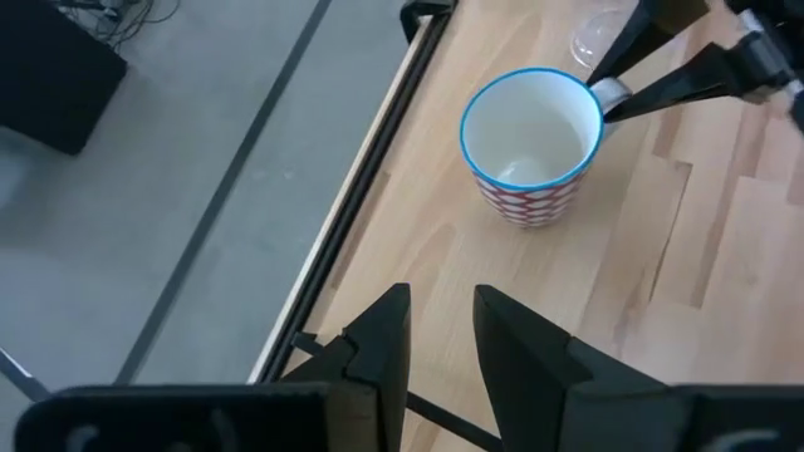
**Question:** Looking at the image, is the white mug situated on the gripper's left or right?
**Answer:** right

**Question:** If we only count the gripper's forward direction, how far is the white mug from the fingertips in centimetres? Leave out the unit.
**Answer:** 18.8

